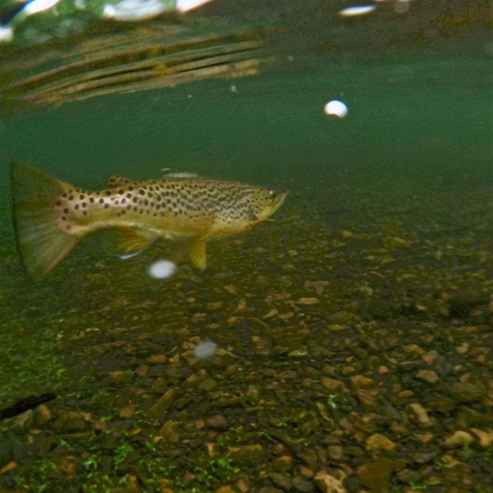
The camera sees the pebble seen at (380, 443) at a depth of 0.866 m.
